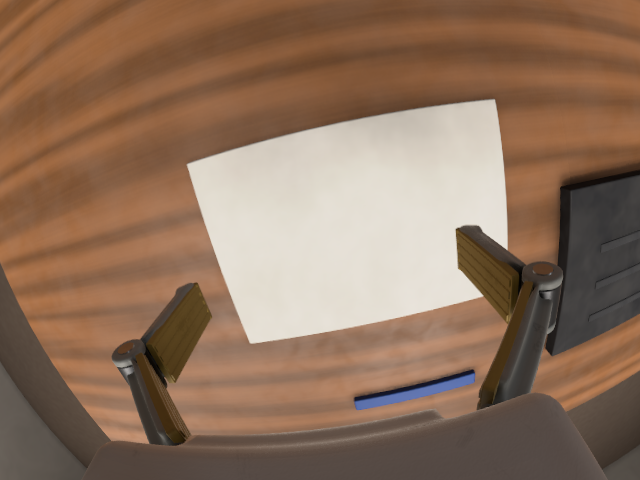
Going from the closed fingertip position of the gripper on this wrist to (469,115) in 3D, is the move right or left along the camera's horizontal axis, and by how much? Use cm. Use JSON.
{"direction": "right", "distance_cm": 11.6}

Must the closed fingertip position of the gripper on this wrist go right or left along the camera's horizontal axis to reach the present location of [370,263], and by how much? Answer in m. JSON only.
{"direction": "right", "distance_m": 0.039}

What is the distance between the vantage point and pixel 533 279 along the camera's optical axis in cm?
9.8

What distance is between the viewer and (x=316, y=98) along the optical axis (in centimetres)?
22.8

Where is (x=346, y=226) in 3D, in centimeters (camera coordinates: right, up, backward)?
(2.1, 1.1, -25.9)

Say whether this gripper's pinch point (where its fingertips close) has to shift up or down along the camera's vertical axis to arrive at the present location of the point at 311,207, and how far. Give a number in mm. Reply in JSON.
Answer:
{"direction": "up", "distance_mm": 45}

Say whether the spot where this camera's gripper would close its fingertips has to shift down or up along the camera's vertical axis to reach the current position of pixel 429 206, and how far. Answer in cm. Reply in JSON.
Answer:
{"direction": "up", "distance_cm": 4.7}

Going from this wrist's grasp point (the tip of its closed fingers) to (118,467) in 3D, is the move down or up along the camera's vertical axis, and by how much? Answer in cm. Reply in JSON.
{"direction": "down", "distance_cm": 2.5}

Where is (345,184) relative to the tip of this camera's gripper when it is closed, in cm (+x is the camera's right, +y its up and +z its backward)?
(1.6, 6.3, -7.6)

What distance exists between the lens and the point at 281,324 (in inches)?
11.49

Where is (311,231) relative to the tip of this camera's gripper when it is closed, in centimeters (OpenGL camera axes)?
(-1.1, 2.6, -8.9)

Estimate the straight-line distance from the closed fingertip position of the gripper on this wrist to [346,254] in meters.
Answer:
0.098

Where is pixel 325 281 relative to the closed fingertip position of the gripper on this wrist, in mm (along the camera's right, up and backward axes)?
(1, -16, -104)

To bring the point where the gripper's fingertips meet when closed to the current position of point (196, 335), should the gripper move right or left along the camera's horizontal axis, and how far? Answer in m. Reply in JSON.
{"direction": "left", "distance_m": 0.069}

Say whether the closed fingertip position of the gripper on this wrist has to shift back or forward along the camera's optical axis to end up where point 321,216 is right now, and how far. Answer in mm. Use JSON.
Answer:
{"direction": "forward", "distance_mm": 85}

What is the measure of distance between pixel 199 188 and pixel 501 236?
26.6cm

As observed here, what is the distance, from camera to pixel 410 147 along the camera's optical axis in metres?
0.236

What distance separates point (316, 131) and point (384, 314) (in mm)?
171

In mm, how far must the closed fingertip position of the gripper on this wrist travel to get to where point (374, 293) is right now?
120

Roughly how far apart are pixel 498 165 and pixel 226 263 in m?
0.249
